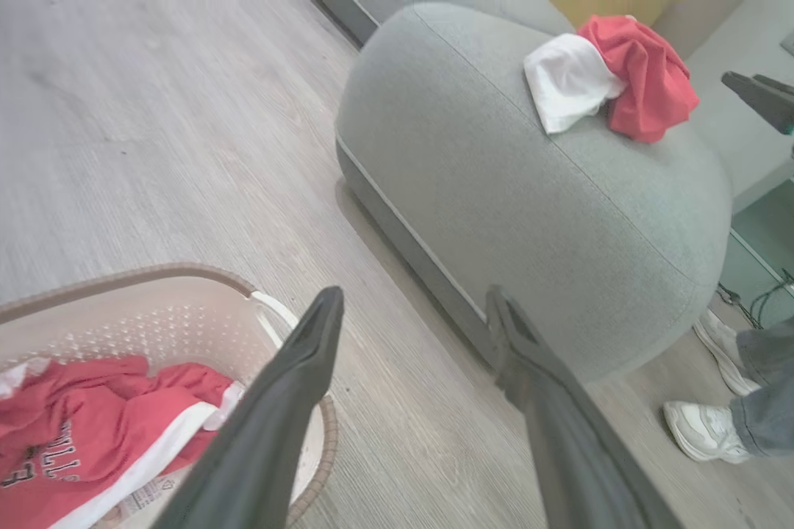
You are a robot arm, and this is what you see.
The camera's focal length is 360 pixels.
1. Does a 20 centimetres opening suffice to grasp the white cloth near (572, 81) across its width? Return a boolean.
true
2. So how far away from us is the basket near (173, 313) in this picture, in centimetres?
around 34.2 centimetres
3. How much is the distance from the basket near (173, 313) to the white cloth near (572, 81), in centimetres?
around 48.9 centimetres
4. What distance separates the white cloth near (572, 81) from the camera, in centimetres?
around 40.8 centimetres
